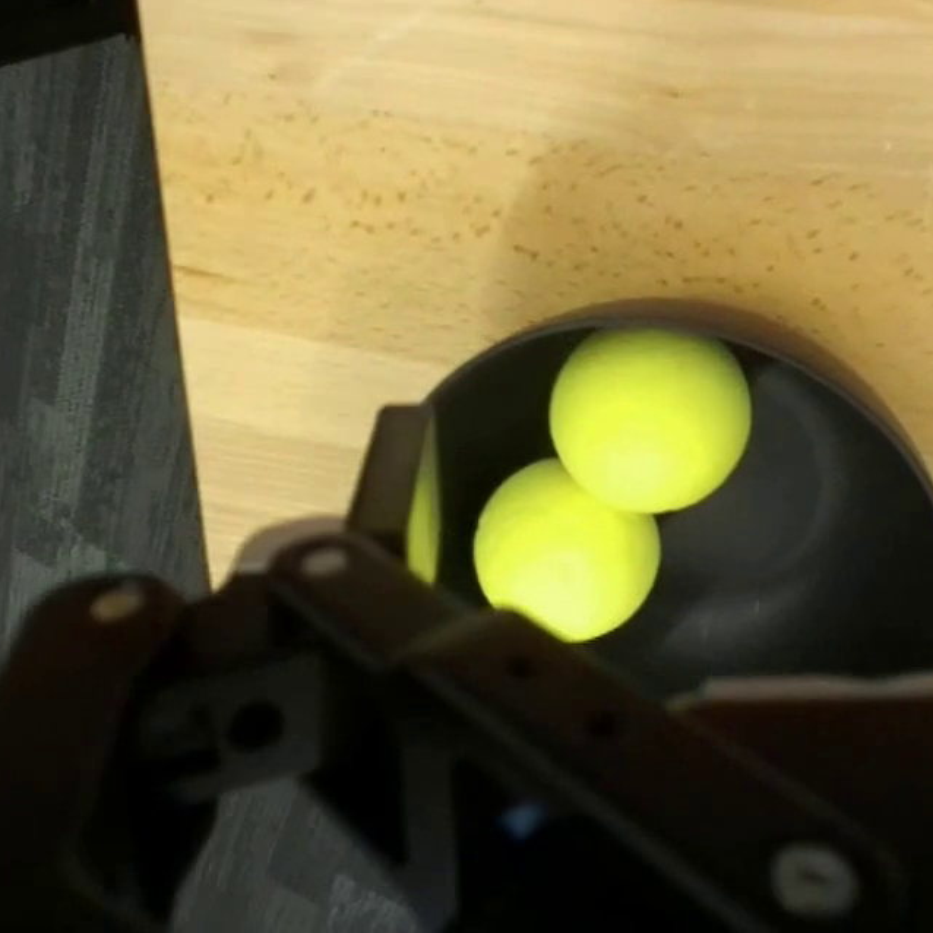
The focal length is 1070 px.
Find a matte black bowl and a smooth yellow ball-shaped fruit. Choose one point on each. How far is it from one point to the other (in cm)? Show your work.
Matte black bowl: pixel (809, 579), depth ≈ 35.5 cm
Smooth yellow ball-shaped fruit: pixel (568, 550), depth ≈ 31.7 cm
Difference across the image ≈ 8.1 cm
Depth difference = 35.5 - 31.7 = 3.8 cm
Straight-line distance = sqrt(difference across the image^2 + depth difference^2) = sqrt(8.1^2 + 3.8^2) = 8.9 cm
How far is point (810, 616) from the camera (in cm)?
35.5
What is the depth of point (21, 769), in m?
0.082
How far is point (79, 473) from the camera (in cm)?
151.3
